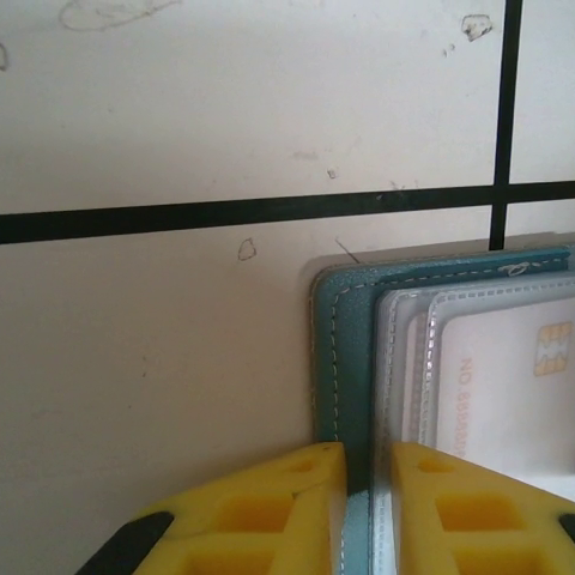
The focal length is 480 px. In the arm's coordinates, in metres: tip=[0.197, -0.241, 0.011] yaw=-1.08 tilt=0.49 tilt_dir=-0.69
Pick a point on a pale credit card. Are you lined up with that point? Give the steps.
Pale credit card: at (516, 385)
Going straight down, the gripper lands at: (364, 462)
Error right in the image ≈ 0.032 m
Error up in the image ≈ 0.013 m
Image right, in the arm's axes = (cos(yaw), sin(yaw)) = (cos(-1.08), sin(-1.08)) = (0.471, -0.882)
Image up, in the arm's axes = (-sin(yaw), cos(yaw)) = (0.882, 0.471)
Move = error right × image right + error up × image up = 0.032 × (0.471, -0.882) + 0.013 × (0.882, 0.471) = (0.027, -0.022) m
Goal = tip + move = (0.197, -0.241) + (0.027, -0.022) = (0.224, -0.263) m
Distance to move = √(0.027² + (-0.022)²) = 0.035 m
Lined up (within 0.02 m)? 0.035 ≥ 0.02, so no
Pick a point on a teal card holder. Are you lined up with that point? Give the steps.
Teal card holder: at (338, 346)
Going straight down, the gripper lands at: (364, 462)
Error right in the image ≈ -0.006 m
Error up in the image ≈ 0.026 m
Image right, in the arm's axes = (cos(yaw), sin(yaw)) = (cos(-1.08), sin(-1.08)) = (0.471, -0.882)
Image up, in the arm's axes = (-sin(yaw), cos(yaw)) = (0.882, 0.471)
Move = error right × image right + error up × image up = -0.006 × (0.471, -0.882) + 0.026 × (0.882, 0.471) = (0.020, 0.018) m
Goal = tip + move = (0.197, -0.241) + (0.020, 0.018) = (0.217, -0.223) m
Distance to move = √(0.020² + 0.018²) = 0.027 m
Lined up (within 0.02 m)? 0.027 ≥ 0.02, so no
